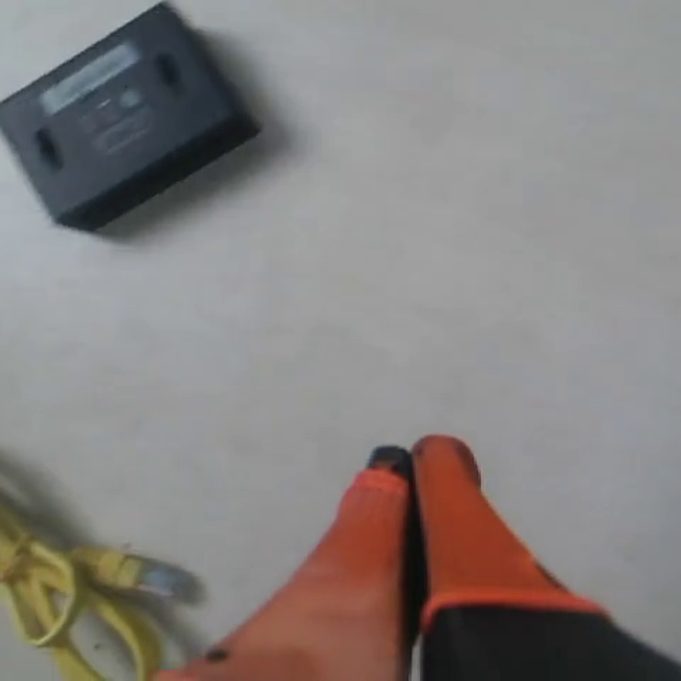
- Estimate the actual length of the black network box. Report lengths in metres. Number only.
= 0.080
